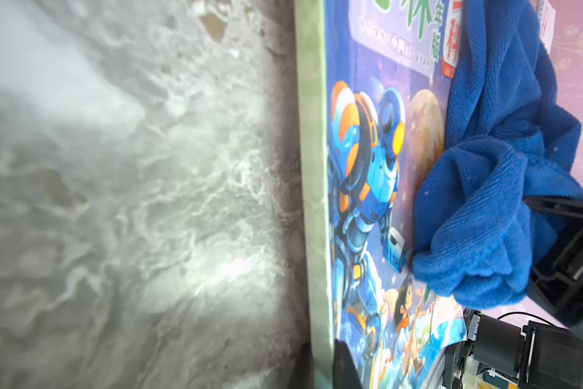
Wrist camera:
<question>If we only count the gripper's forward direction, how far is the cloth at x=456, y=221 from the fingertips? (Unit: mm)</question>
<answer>The fingertips would draw even with the cloth at x=456, y=221 after a forward move of 53 mm.</answer>
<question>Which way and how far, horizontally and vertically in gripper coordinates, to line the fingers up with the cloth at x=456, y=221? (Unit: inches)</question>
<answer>The sideways and vertical offset from the gripper's axis to the cloth at x=456, y=221 is 2.7 in right and 0.9 in up.</answer>
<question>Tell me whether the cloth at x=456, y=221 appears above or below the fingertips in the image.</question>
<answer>In the image, the cloth at x=456, y=221 is above the fingertips.</answer>
